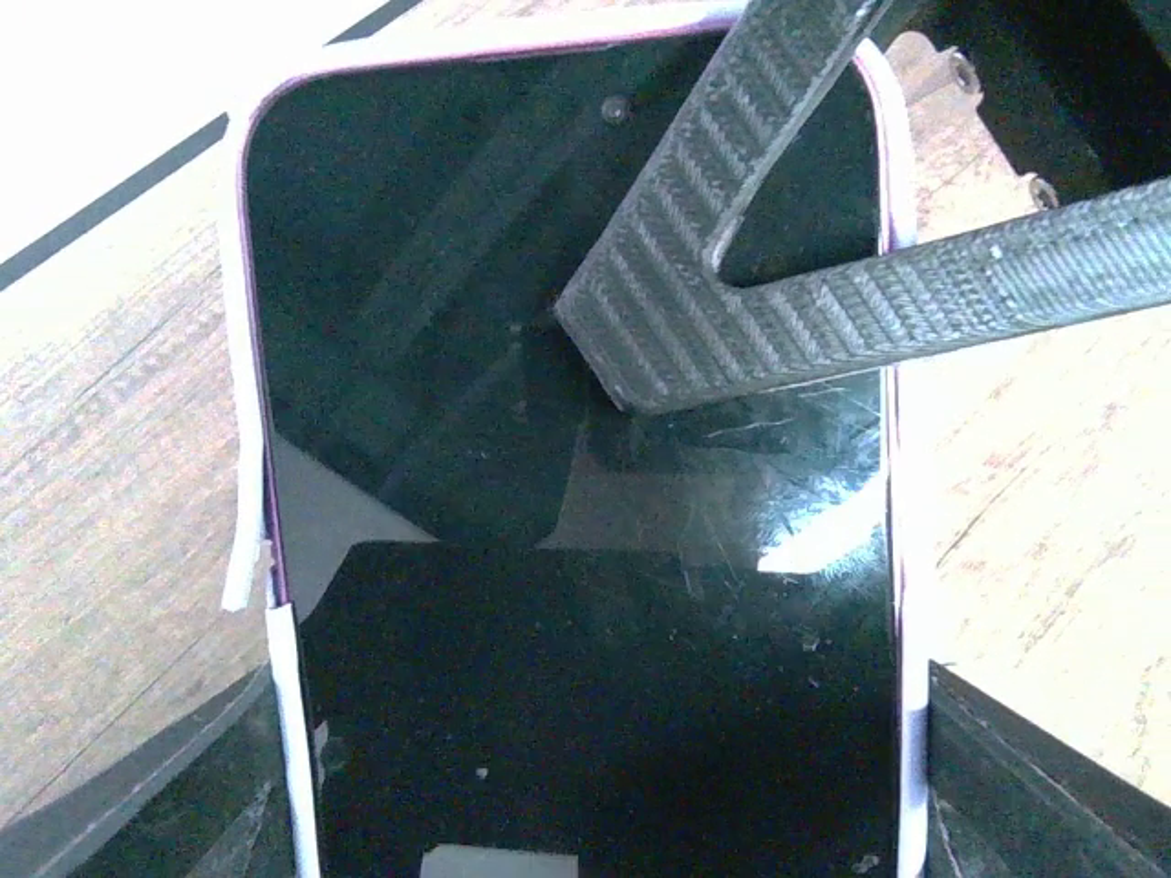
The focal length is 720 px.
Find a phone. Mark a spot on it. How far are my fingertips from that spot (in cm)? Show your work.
Where the fingertips would meet: pixel (597, 706), depth ≈ 9.5 cm
Phone: pixel (599, 631), depth ≈ 8.3 cm
Ahead = object depth − fingertip depth = 8.3 − 9.5 = -1.2 cm
Right of the fingertips ≈ 0.0 cm
Down from the fingertips ≈ -1.3 cm
Straight-line distance = √(ahead² + right² + down²) = √((-1.2)² + 0.0² + (-1.3)²) = 1.8 cm
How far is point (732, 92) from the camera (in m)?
0.065
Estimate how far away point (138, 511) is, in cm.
29.7
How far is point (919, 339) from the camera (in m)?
0.065
